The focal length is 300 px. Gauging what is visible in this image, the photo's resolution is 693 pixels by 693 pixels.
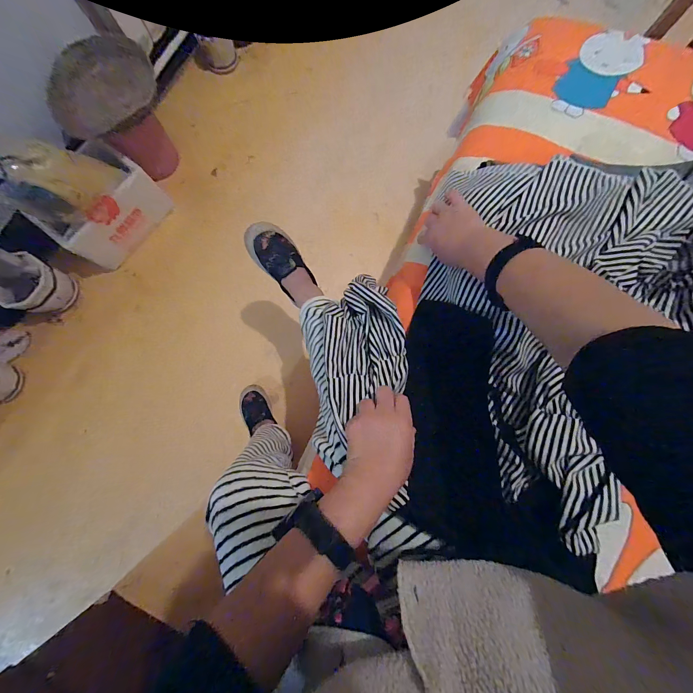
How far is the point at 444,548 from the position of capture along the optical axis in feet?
1.125

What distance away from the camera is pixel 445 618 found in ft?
0.683

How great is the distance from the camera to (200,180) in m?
1.096

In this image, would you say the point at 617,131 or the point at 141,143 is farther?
the point at 141,143

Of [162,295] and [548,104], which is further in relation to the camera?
[162,295]

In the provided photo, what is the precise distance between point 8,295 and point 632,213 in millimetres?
1484

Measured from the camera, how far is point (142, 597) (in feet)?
2.946

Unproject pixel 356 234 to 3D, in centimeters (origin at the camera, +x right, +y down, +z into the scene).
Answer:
(3.5, -39.1, 104.4)

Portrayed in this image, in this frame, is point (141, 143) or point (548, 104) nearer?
point (548, 104)

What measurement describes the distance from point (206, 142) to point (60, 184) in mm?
562

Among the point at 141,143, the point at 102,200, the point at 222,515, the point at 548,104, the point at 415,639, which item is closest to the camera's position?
the point at 415,639

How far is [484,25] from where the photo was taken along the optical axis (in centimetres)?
125.4

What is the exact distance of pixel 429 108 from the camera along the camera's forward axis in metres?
1.160

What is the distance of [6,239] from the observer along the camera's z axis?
822mm

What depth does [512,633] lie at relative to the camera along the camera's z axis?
185 millimetres

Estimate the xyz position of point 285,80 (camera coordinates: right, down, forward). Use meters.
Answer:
(-0.235, -1.031, 1.156)

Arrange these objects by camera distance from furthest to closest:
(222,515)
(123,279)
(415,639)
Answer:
(123,279)
(222,515)
(415,639)

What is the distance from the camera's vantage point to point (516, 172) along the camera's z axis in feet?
1.529

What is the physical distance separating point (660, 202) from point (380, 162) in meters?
0.855

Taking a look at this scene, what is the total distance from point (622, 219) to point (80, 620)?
1509mm

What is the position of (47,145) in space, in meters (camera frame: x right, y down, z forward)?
(-0.809, -0.543, 0.809)

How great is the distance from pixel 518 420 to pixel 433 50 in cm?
144.1

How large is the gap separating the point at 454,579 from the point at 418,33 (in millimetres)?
1619
